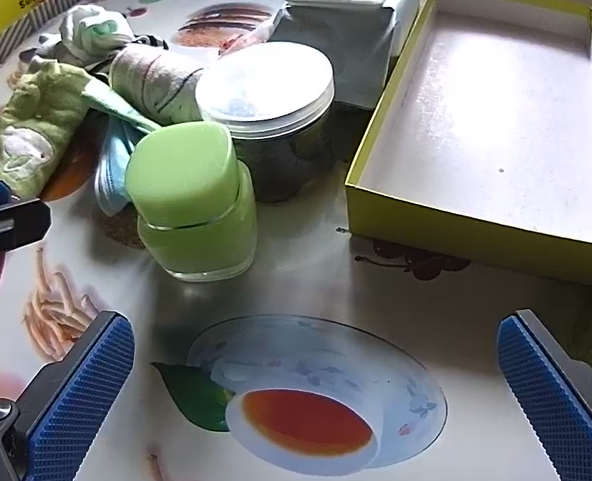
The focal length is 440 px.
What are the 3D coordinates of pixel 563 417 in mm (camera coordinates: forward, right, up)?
(73, 54, -38)

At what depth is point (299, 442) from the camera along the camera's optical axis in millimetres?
160

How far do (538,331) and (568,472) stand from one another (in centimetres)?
3.6

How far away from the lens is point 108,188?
23.0 cm

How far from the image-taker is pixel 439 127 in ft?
0.83

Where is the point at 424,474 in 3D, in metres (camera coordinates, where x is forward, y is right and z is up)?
(0.144, 0.047, -0.090)

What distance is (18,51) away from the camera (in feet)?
1.41

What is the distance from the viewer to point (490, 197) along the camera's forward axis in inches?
8.52

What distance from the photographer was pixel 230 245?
0.19 metres

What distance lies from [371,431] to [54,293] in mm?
177

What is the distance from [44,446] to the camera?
0.220 feet

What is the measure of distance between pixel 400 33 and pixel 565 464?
24.7 centimetres

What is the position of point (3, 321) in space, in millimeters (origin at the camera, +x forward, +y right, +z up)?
(208, -166, -51)

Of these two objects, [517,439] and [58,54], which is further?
[58,54]

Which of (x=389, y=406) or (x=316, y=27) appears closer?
(x=389, y=406)

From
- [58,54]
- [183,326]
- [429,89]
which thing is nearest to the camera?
[183,326]

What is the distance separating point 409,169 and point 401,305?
0.271 feet

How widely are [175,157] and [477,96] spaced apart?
0.21m

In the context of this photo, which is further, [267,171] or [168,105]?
[168,105]

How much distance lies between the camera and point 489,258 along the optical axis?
0.624 feet

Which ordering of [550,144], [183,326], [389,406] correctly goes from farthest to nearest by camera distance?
[550,144], [183,326], [389,406]

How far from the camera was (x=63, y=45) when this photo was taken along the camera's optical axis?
31.1cm

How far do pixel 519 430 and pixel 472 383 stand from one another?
0.095ft
